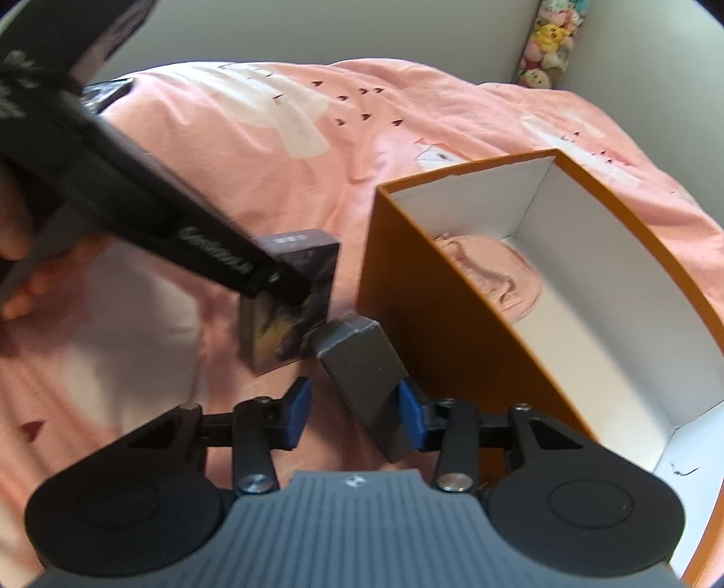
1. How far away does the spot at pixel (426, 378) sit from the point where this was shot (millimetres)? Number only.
197
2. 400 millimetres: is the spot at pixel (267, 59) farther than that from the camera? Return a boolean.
True
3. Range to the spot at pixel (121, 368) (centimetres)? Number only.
15.2
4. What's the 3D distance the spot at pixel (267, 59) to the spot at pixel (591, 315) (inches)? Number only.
53.4
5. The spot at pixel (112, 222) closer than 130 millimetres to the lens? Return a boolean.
True
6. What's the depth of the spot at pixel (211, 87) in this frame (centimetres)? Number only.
23.7
